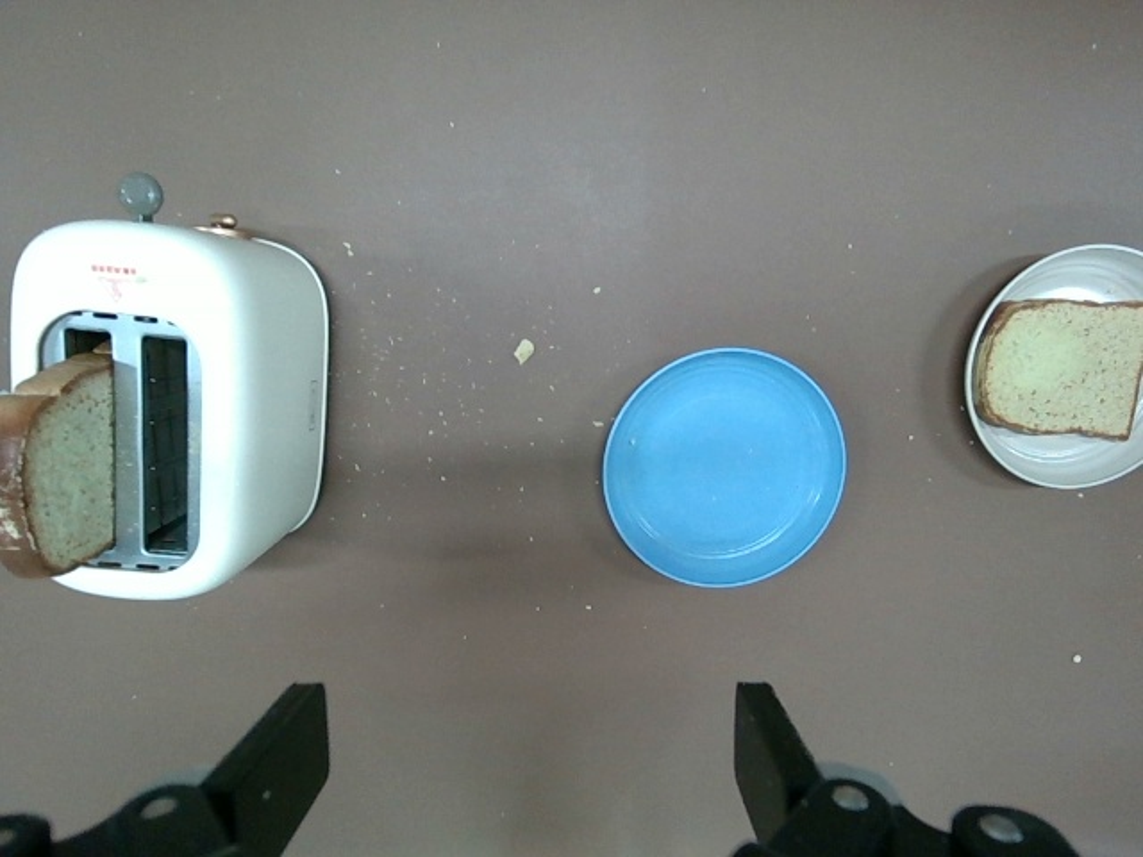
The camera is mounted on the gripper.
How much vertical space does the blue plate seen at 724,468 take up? 0.017 meters
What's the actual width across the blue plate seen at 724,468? 0.197 meters
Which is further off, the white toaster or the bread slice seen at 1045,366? The bread slice
